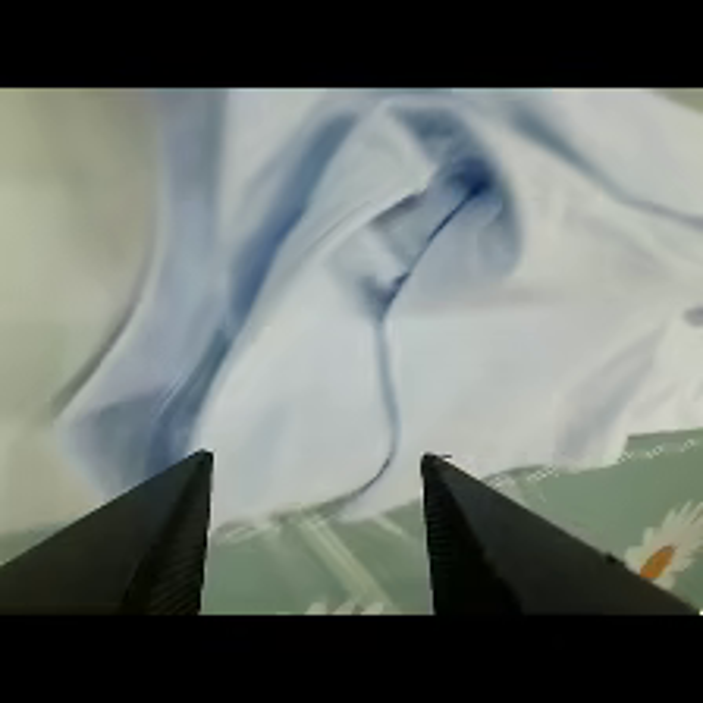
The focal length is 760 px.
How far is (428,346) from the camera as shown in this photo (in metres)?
0.29

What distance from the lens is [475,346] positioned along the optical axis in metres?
0.30

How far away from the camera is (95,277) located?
8.03 inches

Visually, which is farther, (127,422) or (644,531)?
(644,531)

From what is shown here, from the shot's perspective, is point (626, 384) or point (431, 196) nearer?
point (431, 196)

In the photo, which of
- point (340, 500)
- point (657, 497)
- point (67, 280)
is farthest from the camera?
point (657, 497)

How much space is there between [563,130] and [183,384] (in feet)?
0.52

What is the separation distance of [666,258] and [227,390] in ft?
0.71

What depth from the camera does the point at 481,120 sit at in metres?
0.24

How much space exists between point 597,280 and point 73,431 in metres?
0.22

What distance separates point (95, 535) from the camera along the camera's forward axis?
8.0 cm

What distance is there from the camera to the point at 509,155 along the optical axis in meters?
0.26

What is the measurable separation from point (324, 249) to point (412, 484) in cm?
13.5

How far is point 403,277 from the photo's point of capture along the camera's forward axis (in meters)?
0.26

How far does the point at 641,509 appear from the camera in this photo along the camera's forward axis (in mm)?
475

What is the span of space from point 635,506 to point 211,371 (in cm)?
33.4

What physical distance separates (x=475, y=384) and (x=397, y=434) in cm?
4.1

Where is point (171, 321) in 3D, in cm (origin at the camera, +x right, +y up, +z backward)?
(-4.6, 1.2, -22.3)

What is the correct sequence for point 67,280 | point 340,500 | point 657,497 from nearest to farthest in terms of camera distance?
point 67,280, point 340,500, point 657,497

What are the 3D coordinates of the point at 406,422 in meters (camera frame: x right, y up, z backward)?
(0.032, -0.024, -0.307)

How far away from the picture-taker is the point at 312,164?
22.0 cm

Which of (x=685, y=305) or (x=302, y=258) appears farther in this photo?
(x=685, y=305)

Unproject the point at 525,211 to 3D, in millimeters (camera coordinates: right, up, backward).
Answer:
(73, 56, -278)
